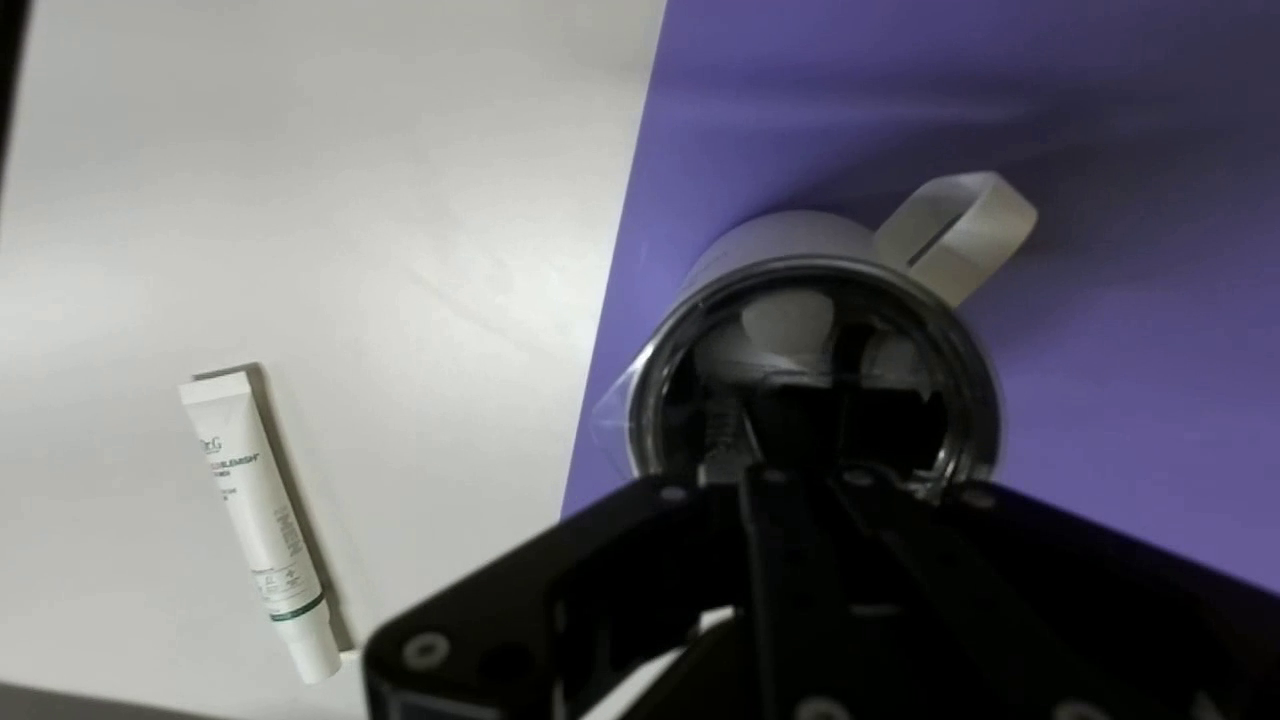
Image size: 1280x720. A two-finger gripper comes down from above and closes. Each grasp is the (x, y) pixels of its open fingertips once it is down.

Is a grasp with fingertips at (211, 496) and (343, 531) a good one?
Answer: Yes

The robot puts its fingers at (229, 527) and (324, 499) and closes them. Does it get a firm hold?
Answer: Yes

